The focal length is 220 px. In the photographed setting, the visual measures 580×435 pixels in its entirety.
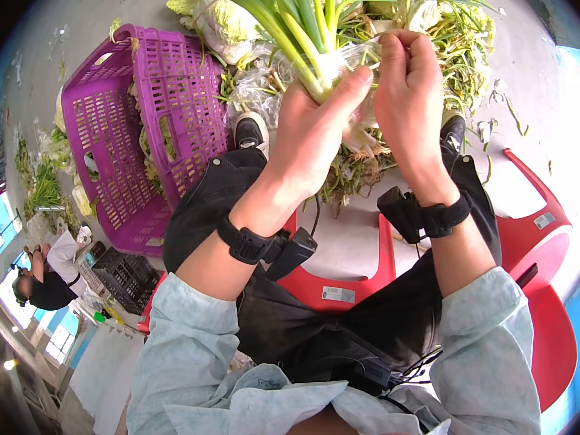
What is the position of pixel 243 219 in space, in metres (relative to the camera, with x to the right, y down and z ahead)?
(-0.045, 0.001, 0.213)

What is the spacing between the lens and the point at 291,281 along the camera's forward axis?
501 millimetres

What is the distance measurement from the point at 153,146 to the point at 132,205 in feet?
1.636

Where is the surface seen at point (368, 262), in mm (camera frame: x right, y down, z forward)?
(348, 198, 936)

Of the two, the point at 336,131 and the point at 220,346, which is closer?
the point at 336,131

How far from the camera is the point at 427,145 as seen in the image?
162mm

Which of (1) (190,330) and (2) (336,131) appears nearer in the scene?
(2) (336,131)

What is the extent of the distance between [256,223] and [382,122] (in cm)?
15.1

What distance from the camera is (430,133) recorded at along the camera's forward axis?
0.157 metres

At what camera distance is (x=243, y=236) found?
0.216 m

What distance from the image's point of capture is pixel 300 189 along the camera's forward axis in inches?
7.97

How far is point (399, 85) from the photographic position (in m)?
0.147

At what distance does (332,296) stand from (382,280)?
164 mm

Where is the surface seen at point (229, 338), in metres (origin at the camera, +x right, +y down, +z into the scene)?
(-0.083, 0.163, 0.262)

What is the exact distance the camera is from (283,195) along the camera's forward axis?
0.661ft

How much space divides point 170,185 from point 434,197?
0.487m

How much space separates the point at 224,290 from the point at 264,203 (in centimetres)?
11.2

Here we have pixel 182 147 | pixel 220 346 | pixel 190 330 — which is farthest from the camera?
pixel 182 147

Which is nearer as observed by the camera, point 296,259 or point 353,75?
point 353,75

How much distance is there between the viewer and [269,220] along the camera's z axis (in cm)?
21.6

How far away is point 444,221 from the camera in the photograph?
0.583 ft

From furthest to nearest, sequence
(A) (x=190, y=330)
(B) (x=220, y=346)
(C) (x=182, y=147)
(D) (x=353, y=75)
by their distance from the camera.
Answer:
(C) (x=182, y=147)
(B) (x=220, y=346)
(A) (x=190, y=330)
(D) (x=353, y=75)

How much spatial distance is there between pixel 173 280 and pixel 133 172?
740 mm
